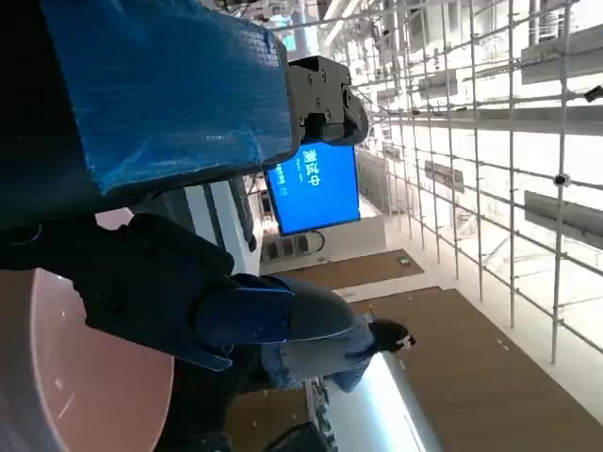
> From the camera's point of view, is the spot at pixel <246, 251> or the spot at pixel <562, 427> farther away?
The spot at pixel <562, 427>
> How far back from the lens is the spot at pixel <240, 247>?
1.32 m
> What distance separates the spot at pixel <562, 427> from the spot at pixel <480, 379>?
0.54 m
